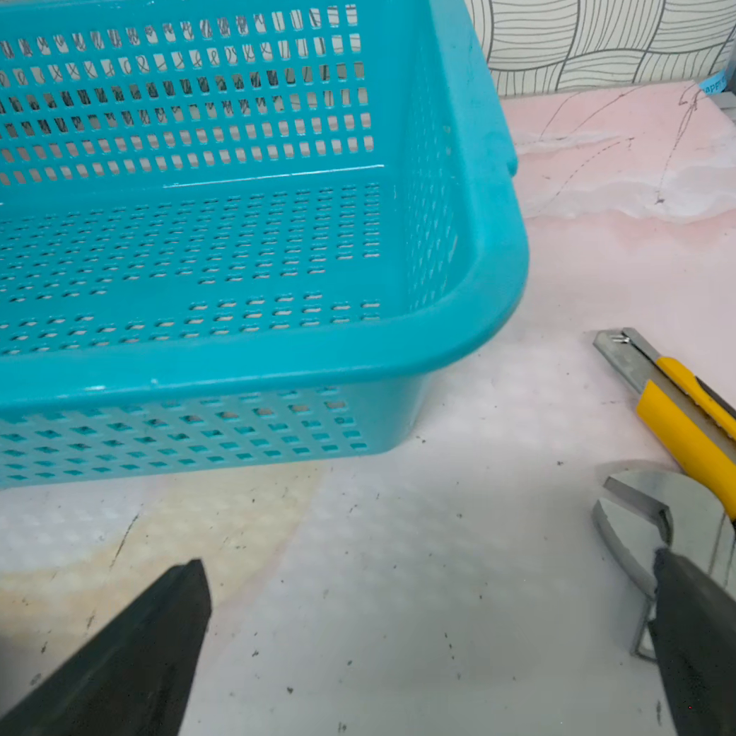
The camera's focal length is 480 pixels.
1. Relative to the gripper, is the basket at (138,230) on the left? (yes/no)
Yes.
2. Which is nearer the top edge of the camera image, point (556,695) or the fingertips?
The fingertips.
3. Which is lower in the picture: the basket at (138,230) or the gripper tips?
The gripper tips.
